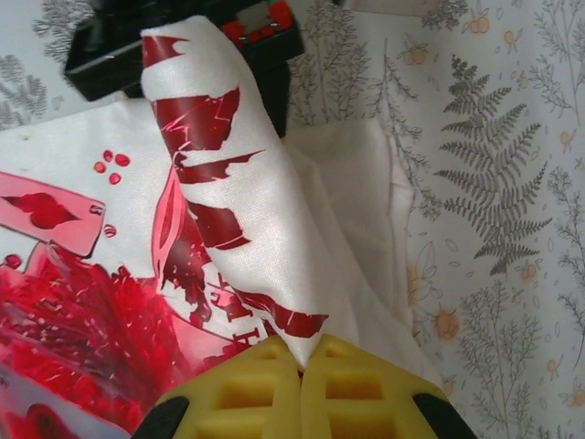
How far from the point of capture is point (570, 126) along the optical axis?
274 mm

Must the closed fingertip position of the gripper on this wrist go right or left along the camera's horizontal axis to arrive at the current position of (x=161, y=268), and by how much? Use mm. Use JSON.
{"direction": "left", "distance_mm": 43}

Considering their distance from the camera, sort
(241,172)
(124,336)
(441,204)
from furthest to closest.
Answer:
(441,204), (124,336), (241,172)

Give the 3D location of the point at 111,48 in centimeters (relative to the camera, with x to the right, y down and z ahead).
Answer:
(-5.2, -4.8, 10.0)

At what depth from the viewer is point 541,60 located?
0.865 feet

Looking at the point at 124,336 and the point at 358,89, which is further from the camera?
the point at 358,89

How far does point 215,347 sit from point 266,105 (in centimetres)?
9.4

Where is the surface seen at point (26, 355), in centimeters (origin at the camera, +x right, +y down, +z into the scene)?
(-8.9, 4.5, 11.6)

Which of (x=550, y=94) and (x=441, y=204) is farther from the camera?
(x=550, y=94)

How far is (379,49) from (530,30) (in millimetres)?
129

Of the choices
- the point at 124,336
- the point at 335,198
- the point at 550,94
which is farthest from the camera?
the point at 550,94

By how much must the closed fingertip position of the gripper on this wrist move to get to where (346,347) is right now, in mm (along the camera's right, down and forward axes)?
(11, -6, -11)

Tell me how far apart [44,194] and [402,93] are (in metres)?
0.204

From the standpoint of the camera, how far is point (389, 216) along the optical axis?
230 mm

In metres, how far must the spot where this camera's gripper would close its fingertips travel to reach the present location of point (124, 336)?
0.059

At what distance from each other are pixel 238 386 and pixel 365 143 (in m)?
0.182

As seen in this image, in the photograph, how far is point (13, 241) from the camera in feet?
0.389

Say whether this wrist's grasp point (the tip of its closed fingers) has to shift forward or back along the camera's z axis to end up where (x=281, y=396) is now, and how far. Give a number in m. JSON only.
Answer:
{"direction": "back", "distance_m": 0.030}

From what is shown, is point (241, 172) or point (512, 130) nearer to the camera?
point (241, 172)

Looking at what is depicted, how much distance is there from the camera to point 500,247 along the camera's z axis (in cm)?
25.7

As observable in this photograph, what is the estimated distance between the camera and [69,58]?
10.2 centimetres

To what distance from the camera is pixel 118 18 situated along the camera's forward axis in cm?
10.8

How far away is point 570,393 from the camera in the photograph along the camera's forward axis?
0.923 ft

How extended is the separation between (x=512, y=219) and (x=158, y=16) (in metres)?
0.260

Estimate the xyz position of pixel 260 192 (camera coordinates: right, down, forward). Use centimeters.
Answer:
(-0.8, -0.6, 7.9)

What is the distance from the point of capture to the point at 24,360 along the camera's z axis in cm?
11.6
